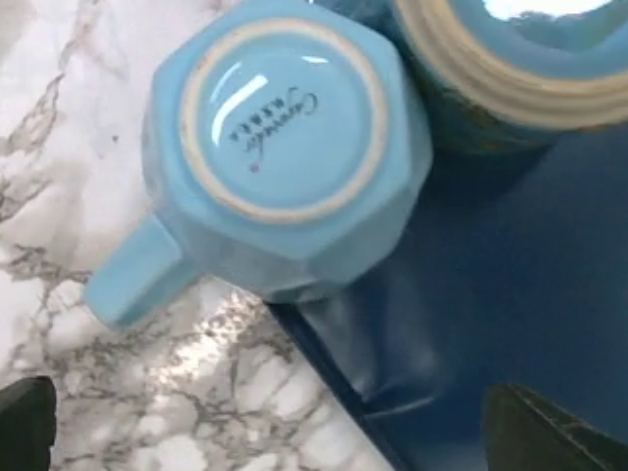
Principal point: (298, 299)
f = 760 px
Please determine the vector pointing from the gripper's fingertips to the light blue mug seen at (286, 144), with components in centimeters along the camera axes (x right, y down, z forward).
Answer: [0.4, -5.4, 2.4]
